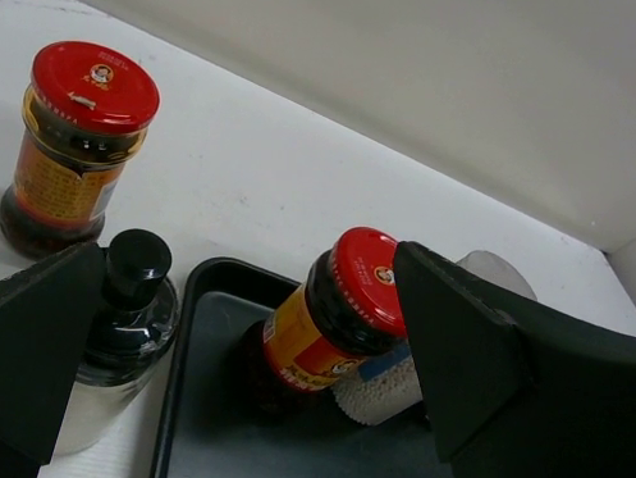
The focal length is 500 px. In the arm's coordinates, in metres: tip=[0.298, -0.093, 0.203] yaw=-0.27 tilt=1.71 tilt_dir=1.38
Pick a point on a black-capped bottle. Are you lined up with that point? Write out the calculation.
Black-capped bottle: at (124, 313)
Where the gripper would land if lowered straight down: (74, 467)
Error right in the image: about -0.016 m (measured parallel to the ground, though from here the point appears right of the landing spot)
Error up in the image: about 0.018 m
Image right, in the arm's axes = (cos(yaw), sin(yaw)) = (cos(-0.27), sin(-0.27)) = (0.964, -0.267)
Image up, in the arm's axes = (-sin(yaw), cos(yaw)) = (0.267, 0.964)
Move = error right * image right + error up * image up = -0.016 * (0.964, -0.267) + 0.018 * (0.267, 0.964) = (-0.011, 0.022) m
Target = tip + move = (0.298, -0.093) + (-0.011, 0.022) = (0.287, -0.071) m
Length of the move = sqrt((-0.011)^2 + 0.022^2) = 0.025 m
Lined up (within 0.02 m)? 0.025 >= 0.02, so no
